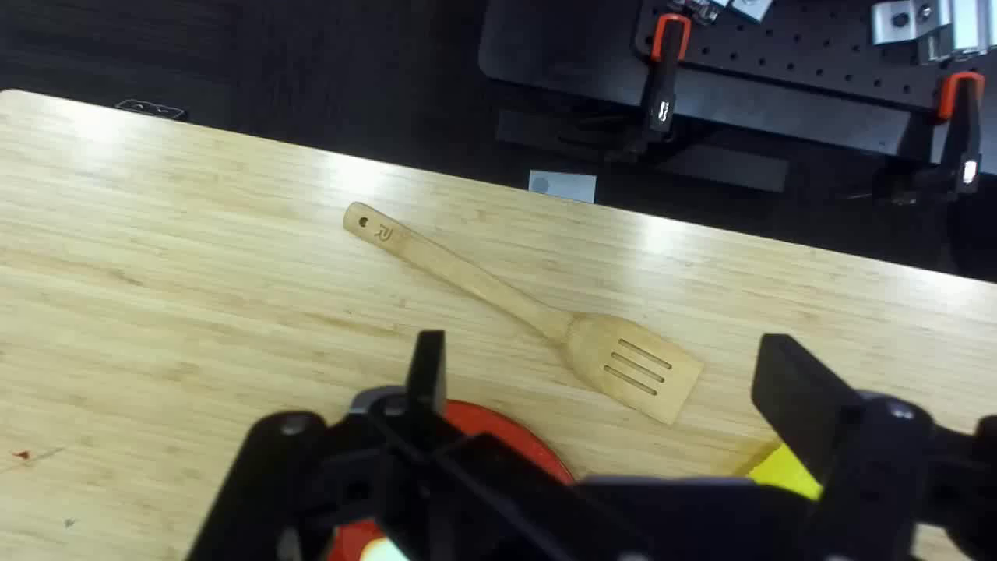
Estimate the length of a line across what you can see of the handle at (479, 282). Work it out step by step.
Real size: about 19.7 cm
Edges: (346, 212), (567, 329)
Size in the image = sqrt((567 - 346)^2 + (329 - 212)^2) = 250 px
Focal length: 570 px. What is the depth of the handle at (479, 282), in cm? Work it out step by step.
Depth = focal length * real size / size in the image = 570 * 19.7 / 250 = 44.9 cm
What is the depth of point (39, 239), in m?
0.47
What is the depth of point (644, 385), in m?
0.45
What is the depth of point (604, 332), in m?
0.45
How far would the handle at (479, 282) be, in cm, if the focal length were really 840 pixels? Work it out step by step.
Depth = focal length * real size / size in the image = 840 * 19.7 / 250 = 66.2 cm
